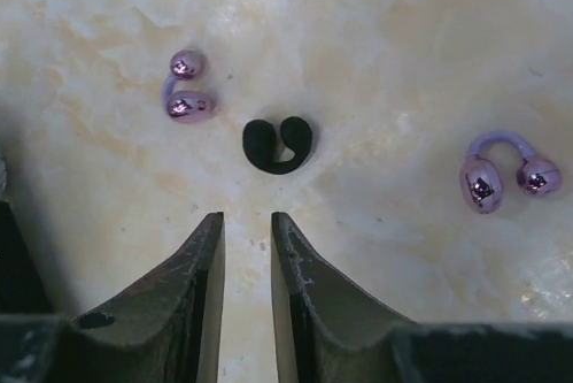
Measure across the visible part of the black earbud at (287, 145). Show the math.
Real span ≈ 2.6 cm
Endpoints: (244, 149), (311, 143)
Span in the image = √((311 − 244)² + (149 − 143)²) = 67 px
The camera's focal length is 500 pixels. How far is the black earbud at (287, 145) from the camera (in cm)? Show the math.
Distance = focal length × real span / span in the image = 500 × 2.6 / 67 = 19.4 cm
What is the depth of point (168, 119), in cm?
21.9
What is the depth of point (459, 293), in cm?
17.5
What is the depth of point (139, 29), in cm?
22.2
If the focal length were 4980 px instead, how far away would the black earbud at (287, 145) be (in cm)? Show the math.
Distance = focal length × real span / span in the image = 4980 × 2.6 / 67 = 193.3 cm
